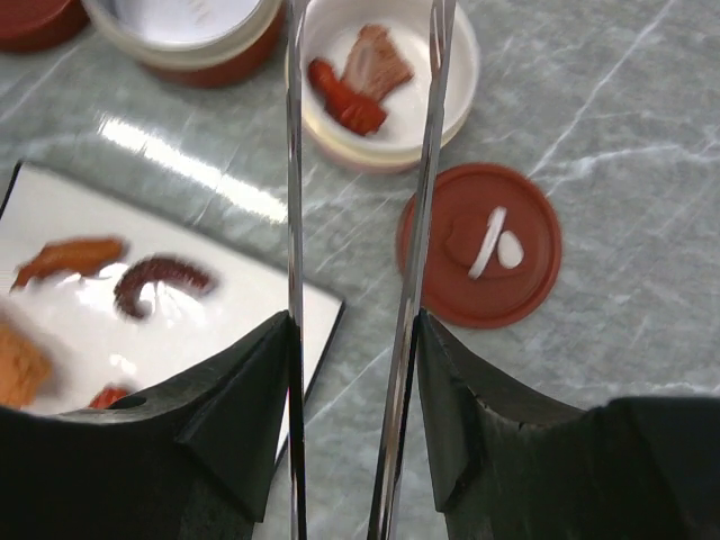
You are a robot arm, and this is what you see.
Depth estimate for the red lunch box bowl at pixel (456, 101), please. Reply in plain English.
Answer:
From the viewpoint of this photo, the red lunch box bowl at pixel (456, 101) is 27.3 centimeters away.
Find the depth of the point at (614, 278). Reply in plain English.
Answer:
The point at (614, 278) sits 33.0 centimeters from the camera.
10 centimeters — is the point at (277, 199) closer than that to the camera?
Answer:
no
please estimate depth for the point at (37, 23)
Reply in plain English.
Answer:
The distance between the lens and the point at (37, 23) is 27.2 centimeters.
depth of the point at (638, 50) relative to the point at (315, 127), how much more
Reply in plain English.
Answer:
The offset in depth of the point at (638, 50) relative to the point at (315, 127) is 7.4 centimeters.
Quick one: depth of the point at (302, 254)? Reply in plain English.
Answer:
In this image, the depth of the point at (302, 254) is roughly 30.1 centimeters.
